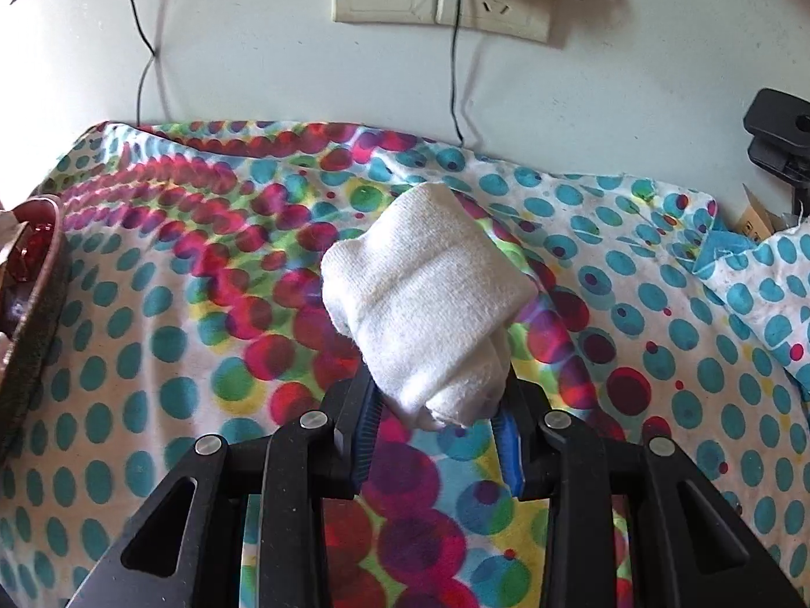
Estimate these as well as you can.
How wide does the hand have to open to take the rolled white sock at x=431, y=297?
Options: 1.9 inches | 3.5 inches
1.9 inches
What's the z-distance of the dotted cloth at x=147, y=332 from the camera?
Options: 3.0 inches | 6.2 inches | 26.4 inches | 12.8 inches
6.2 inches
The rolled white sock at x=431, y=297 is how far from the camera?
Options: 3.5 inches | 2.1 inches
3.5 inches
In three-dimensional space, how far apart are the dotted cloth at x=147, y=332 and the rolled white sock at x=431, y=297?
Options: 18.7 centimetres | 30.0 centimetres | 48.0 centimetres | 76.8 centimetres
18.7 centimetres
